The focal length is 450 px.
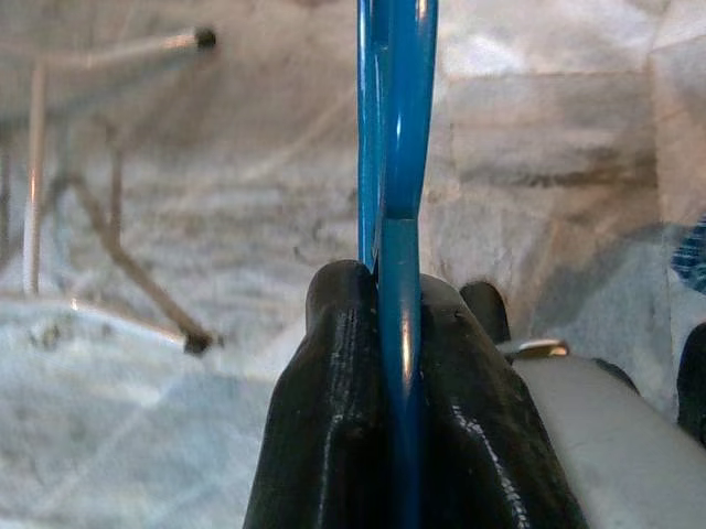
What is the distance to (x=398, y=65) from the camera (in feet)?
0.21

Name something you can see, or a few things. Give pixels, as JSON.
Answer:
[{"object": "blue hanger", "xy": [398, 121]}]

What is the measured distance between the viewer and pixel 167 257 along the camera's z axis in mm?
729

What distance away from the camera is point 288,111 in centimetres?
69.9

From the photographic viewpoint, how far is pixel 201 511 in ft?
2.32

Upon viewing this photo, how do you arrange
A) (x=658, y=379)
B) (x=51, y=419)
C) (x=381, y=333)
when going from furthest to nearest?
(x=51, y=419) → (x=658, y=379) → (x=381, y=333)

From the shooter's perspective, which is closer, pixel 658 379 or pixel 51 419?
pixel 658 379

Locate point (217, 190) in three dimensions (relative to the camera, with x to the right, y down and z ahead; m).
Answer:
(-0.224, -0.120, 0.718)

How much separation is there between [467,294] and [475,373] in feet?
1.92

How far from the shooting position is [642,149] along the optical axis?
2.019 ft

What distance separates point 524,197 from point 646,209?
161mm

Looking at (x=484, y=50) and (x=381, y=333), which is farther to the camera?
(x=484, y=50)

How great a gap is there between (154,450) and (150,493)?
70 millimetres

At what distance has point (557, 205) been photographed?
0.63 meters

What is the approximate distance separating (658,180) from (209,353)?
2.292 feet

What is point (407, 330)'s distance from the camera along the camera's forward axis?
0.07 metres

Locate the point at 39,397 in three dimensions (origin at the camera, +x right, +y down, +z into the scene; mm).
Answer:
(-544, 225, 763)

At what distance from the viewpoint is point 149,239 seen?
737 millimetres
